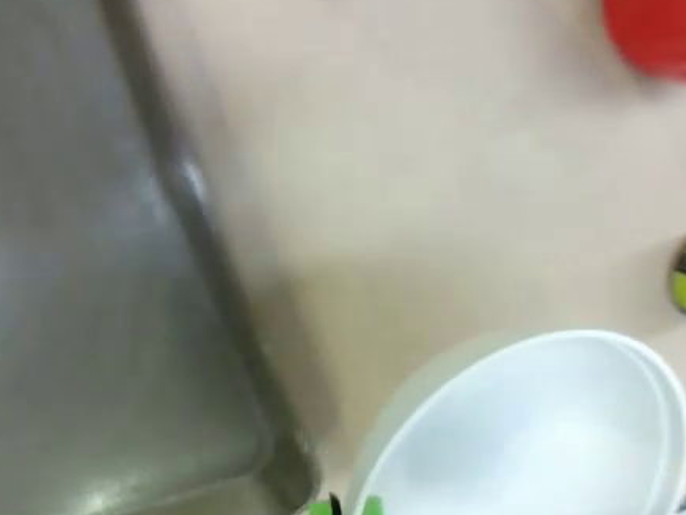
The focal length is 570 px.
Relative to the camera, the bowl at pixel column 532, row 460 sits at a depth of 15.5 centimeters.
The camera is separated from pixel column 201, row 306 by 24.8 centimeters.
The estimated depth of pixel column 379, row 371 from the camera is 27.9 centimeters.
The distance between the lens and pixel column 642, row 25 is 21.8 centimeters.
The camera is separated from pixel column 195, row 66 by 22.4 centimeters.
